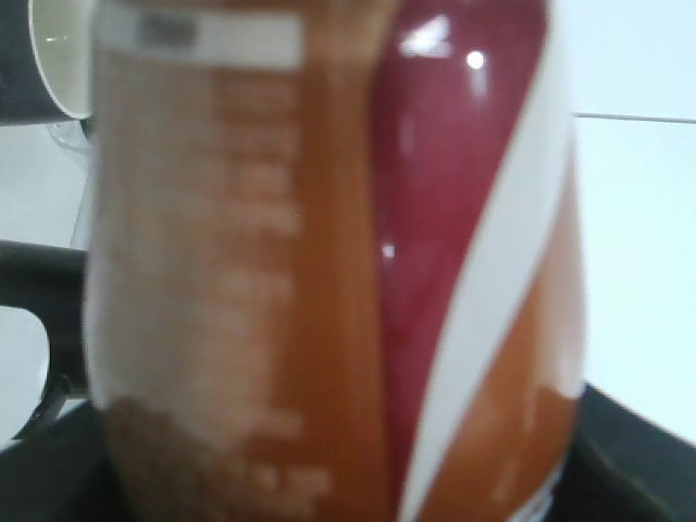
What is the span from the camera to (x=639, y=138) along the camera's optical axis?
55.4 centimetres

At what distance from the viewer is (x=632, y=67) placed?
56.6cm

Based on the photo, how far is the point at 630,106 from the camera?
56.1 cm

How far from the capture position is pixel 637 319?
20.67 inches

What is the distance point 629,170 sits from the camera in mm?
551

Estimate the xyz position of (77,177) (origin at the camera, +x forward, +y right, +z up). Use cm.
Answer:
(49.5, -25.1, 5.8)

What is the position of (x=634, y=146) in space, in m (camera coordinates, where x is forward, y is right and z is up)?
(0.554, 0.292, 0.098)

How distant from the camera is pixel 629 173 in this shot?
550 millimetres

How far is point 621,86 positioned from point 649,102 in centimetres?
3.3

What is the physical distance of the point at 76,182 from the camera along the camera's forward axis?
0.493 meters

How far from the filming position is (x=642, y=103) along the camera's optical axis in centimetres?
56.1
